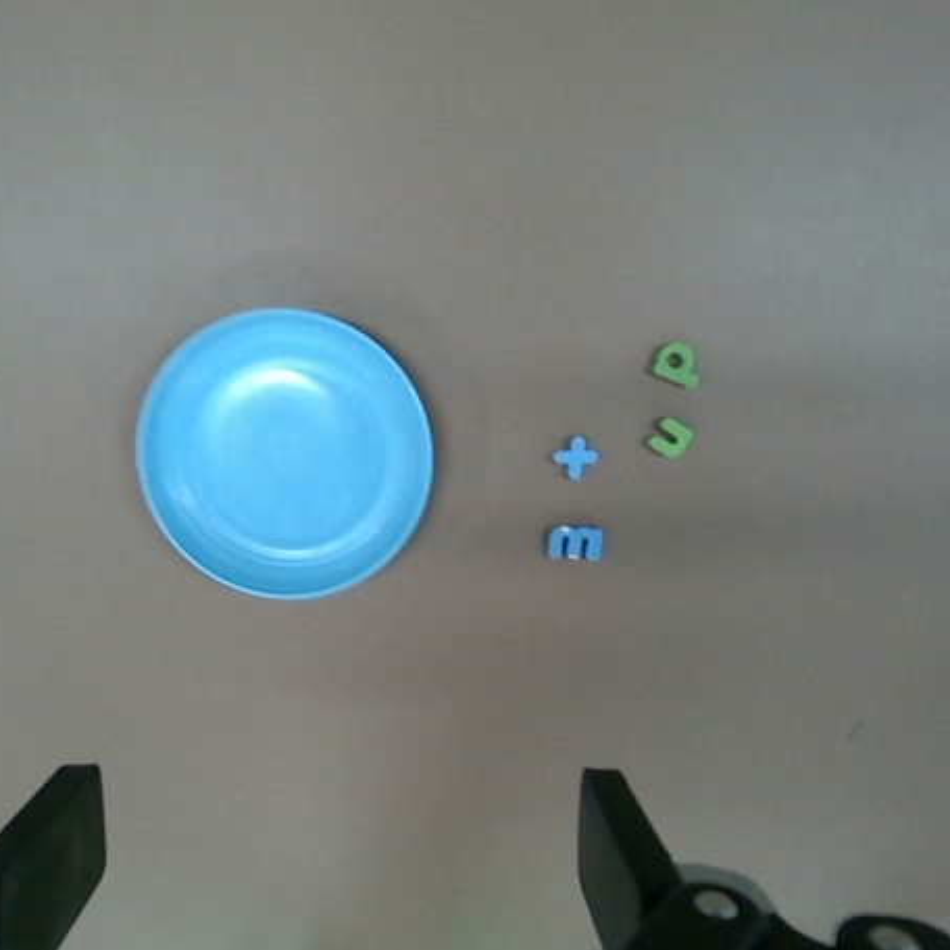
You're looking through the wrist camera. How would you move to aim straight at the blue plus? Give it in centimetres. Answer in JSON. Positive means right and down.
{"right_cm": 13.9, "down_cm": -6.3}
Does the hand's line of travel pass the blue plate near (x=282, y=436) at a distance of 5 centimetres or less? Answer in JSON.
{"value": false}
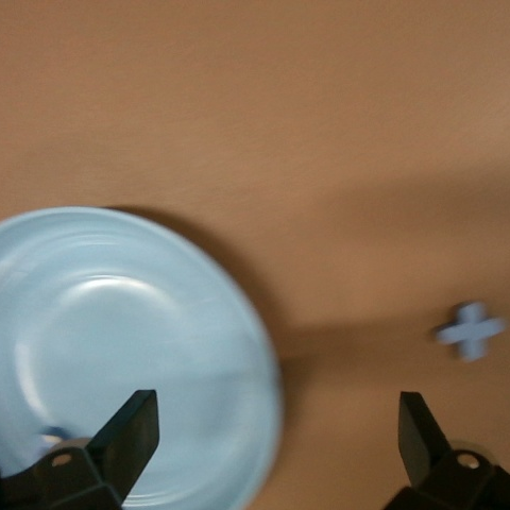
You're looking through the wrist camera. How would you move to aim straight at the blue plate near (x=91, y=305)? Give it in centimetres. Answer in JSON. Count right and down as positive.
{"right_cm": -10.8, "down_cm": -3.1}
Does the hand's line of travel pass the blue plus at a distance of 4 centimetres or less? Answer in JSON.
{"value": false}
